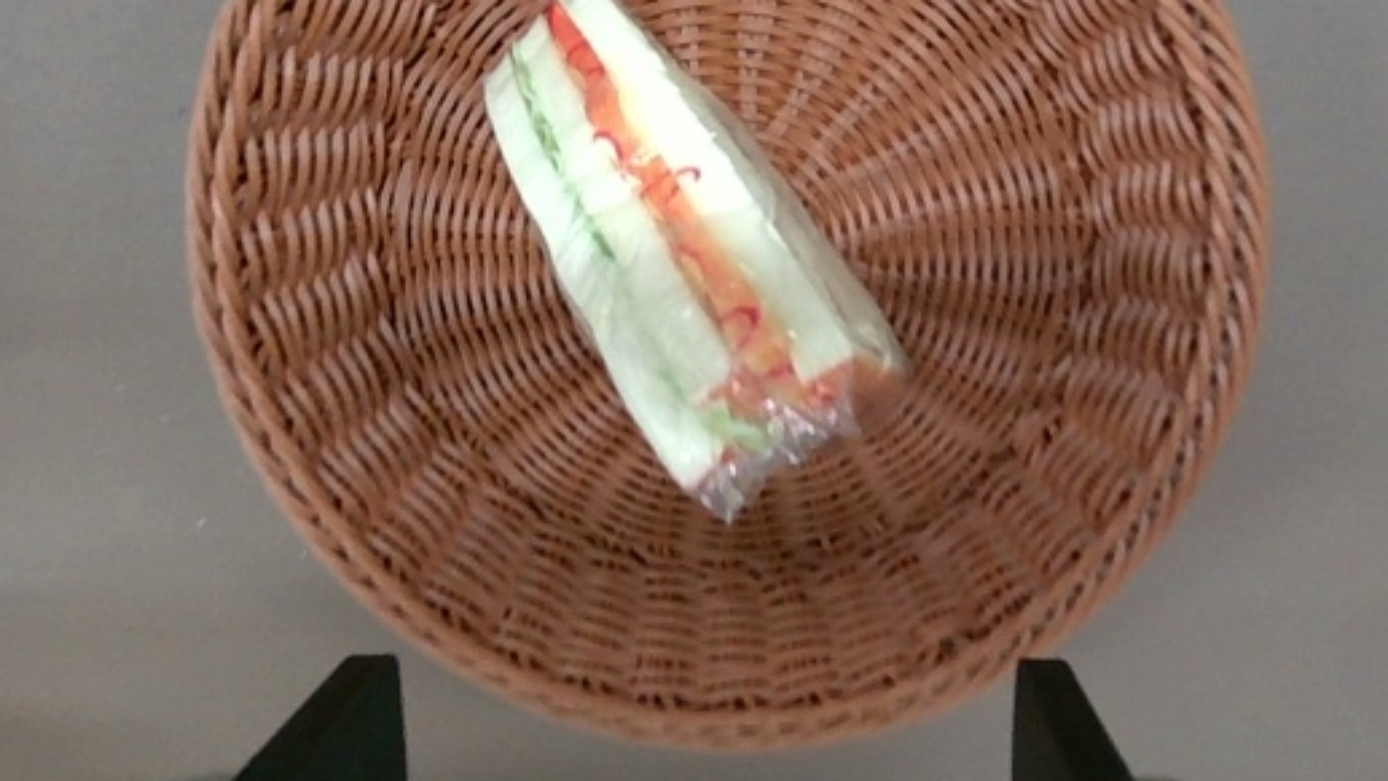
Query: For a two-finger grasp, how wide is the sandwich at (680, 232)? Report lengths in m. Round it. Use a full sentence.
Result: A grasp on the sandwich at (680, 232) requires a jaw opening of about 0.06 meters.
Query: What's the range from the camera to the basket at (1110, 462)? Report lengths in m. Round it. Use a full sentence.
Result: Relative to the camera, the basket at (1110, 462) sits at a depth of 0.31 meters.
Query: Let me know the depth of the sandwich at (680, 232). Report lengths in m. Round it. Use a full sentence.
Result: The distance between the camera and the sandwich at (680, 232) comes out to 0.23 meters.
